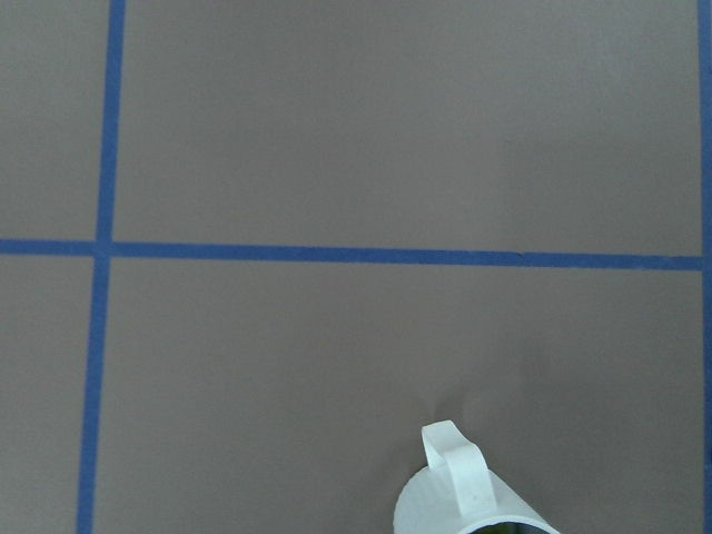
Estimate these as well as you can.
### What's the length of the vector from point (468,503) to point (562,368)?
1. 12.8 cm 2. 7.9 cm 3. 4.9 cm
1. 12.8 cm

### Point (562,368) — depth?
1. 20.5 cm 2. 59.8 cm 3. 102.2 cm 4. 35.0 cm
4. 35.0 cm

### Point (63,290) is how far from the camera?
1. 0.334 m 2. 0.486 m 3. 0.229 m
1. 0.334 m

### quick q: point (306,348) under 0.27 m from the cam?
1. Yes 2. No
2. No

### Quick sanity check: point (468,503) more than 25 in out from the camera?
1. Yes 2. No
2. No

